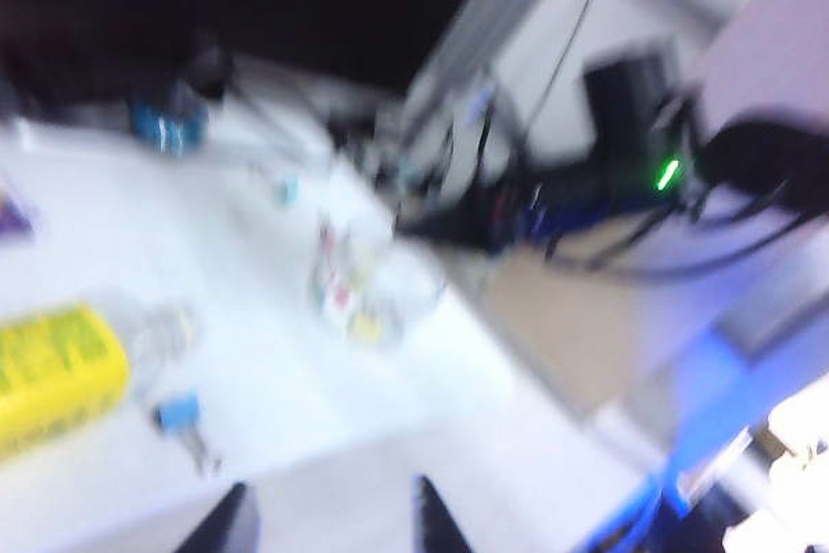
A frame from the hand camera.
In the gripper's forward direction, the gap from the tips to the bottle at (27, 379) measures 15 cm.
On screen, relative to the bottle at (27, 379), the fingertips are lower.
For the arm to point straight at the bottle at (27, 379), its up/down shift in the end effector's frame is 11 cm down.
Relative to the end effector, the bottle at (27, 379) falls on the left.
